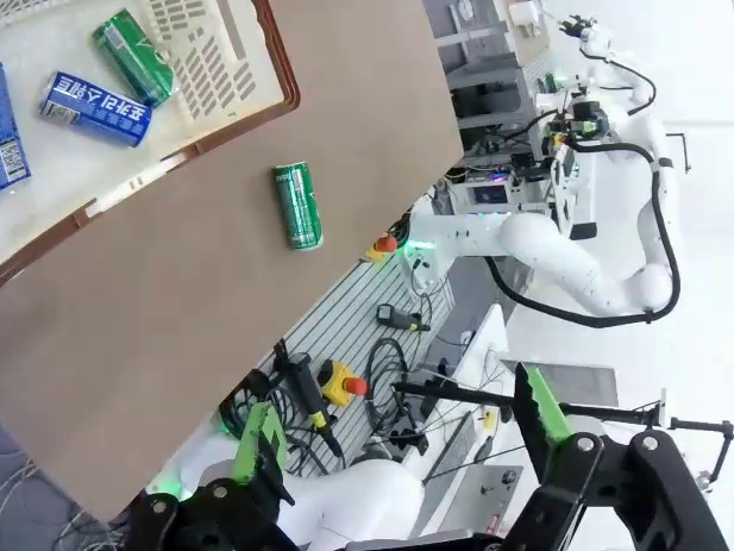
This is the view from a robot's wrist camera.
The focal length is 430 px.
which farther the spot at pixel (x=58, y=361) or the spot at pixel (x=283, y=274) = spot at pixel (x=283, y=274)
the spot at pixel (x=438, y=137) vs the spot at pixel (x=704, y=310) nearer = spot at pixel (x=438, y=137)
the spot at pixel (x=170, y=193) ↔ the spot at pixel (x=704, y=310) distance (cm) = 318.4
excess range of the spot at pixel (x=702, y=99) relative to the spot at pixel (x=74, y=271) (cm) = 175.7
